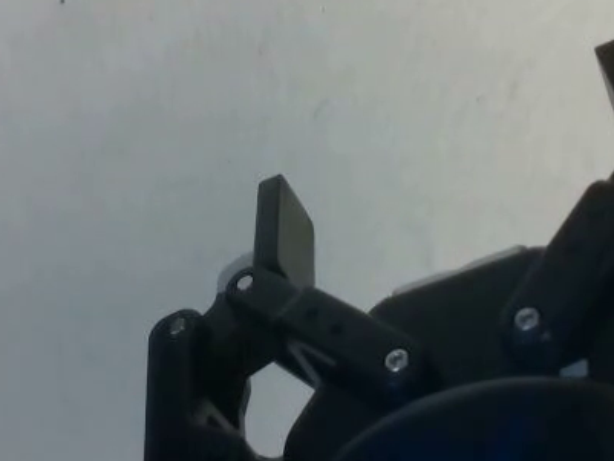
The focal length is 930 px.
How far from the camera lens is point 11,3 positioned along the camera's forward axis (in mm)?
467

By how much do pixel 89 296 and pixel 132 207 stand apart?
2.72 inches

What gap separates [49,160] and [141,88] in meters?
0.069

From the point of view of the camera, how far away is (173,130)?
1.628 ft

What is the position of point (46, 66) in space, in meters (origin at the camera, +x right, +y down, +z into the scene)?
(-0.132, -0.083, 0.482)

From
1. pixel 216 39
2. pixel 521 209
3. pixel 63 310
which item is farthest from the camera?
pixel 63 310

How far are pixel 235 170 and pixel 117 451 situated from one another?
0.748 ft

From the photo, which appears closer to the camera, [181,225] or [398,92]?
[398,92]

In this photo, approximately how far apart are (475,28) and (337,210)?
12.3cm

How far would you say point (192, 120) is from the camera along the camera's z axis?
49.2 cm

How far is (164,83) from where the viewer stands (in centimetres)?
48.2

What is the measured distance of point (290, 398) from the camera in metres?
0.585

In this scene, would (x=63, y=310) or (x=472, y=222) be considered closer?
(x=472, y=222)

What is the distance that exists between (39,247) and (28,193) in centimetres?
3.5

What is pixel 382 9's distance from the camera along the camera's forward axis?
0.455 meters

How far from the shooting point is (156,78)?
0.481 m

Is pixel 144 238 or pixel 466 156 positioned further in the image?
pixel 144 238

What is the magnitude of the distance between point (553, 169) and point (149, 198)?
0.220 meters

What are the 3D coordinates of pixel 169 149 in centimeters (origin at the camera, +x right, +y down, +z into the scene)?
(-7.4, -4.3, 50.2)

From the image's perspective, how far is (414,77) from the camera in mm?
472

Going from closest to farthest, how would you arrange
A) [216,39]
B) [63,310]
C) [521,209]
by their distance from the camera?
1. [216,39]
2. [521,209]
3. [63,310]

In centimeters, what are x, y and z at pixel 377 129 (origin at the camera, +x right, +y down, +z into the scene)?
(3.7, -5.3, 48.8)

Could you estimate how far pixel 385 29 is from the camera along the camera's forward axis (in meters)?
0.461
